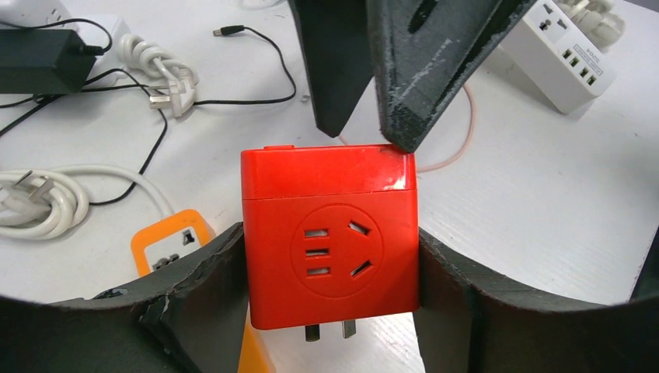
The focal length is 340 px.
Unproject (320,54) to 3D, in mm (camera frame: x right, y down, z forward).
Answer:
(-8, -76, 189)

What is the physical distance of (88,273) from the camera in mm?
250

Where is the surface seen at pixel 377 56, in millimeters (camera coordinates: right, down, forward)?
(13, -42, 106)

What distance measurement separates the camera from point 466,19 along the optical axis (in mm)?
102

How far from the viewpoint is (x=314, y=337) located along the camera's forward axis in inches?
5.03

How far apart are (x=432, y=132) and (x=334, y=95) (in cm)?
15.2

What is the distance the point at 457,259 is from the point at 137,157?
0.30 meters

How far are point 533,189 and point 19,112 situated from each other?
0.47 metres

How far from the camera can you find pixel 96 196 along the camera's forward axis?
0.28 m

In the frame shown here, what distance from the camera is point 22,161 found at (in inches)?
11.67

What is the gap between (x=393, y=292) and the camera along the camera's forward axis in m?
0.12

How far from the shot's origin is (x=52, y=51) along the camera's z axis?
0.26 metres

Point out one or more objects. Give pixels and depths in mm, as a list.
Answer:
- red cube adapter [329,234]: 113 mm

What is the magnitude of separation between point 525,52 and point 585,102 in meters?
0.07

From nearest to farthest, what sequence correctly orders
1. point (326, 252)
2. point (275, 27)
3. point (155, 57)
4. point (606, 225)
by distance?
point (326, 252) < point (606, 225) < point (155, 57) < point (275, 27)

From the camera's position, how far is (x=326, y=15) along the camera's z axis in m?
0.18

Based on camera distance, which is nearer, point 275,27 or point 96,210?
point 96,210

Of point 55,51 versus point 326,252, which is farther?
point 55,51
